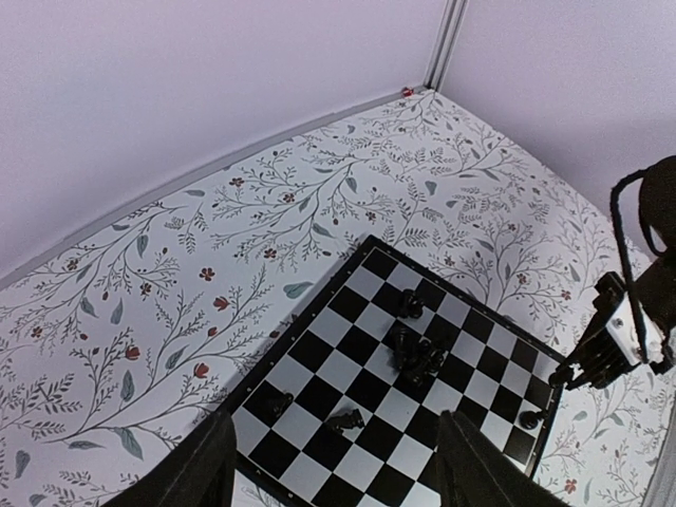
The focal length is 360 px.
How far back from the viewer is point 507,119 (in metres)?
0.679

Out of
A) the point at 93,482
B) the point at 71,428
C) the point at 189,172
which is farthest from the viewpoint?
the point at 189,172

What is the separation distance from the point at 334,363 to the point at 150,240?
0.838 feet

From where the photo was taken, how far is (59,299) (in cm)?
32.3

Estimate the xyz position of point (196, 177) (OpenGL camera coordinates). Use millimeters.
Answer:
(-187, 96, -459)

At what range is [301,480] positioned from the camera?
9.84 inches

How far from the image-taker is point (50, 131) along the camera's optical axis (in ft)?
0.967

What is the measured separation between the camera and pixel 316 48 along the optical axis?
0.489 meters

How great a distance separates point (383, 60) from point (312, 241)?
0.413m

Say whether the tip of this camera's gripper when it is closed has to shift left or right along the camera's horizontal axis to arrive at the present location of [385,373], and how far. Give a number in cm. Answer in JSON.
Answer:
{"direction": "right", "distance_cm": 4.6}

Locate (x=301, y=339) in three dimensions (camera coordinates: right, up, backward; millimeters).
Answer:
(-31, -84, -326)

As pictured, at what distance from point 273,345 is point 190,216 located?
0.202 m

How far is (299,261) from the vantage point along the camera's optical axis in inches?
15.71

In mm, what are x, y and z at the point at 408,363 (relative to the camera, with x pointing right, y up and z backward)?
(67, -105, -312)

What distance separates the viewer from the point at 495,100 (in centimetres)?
67.8

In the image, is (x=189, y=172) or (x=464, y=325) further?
(x=189, y=172)

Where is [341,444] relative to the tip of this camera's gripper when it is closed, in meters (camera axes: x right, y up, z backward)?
(0.005, -0.112, -0.178)

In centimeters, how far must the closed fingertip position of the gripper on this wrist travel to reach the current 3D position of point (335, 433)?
21.1

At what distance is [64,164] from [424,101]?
63.0cm

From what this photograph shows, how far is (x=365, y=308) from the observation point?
0.355m

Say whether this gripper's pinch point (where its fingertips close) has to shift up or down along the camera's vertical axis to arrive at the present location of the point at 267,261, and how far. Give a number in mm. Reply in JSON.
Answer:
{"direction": "up", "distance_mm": 38}

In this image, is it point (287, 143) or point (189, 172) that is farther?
point (287, 143)

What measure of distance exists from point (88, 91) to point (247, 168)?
0.784 ft

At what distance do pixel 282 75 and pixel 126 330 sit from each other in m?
0.398

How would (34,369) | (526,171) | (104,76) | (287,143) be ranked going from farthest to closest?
(526,171) > (287,143) > (104,76) > (34,369)

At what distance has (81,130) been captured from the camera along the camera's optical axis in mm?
324

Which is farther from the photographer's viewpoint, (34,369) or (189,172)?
(189,172)
